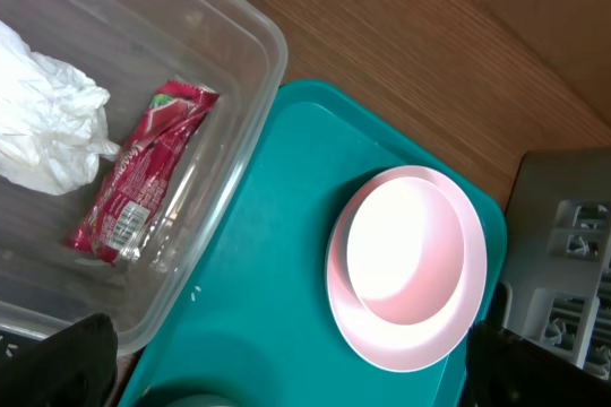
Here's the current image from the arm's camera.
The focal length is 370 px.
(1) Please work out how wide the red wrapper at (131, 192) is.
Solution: 3.6 centimetres
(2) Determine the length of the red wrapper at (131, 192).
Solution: 13.1 centimetres
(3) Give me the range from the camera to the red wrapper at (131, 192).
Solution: 24.3 centimetres
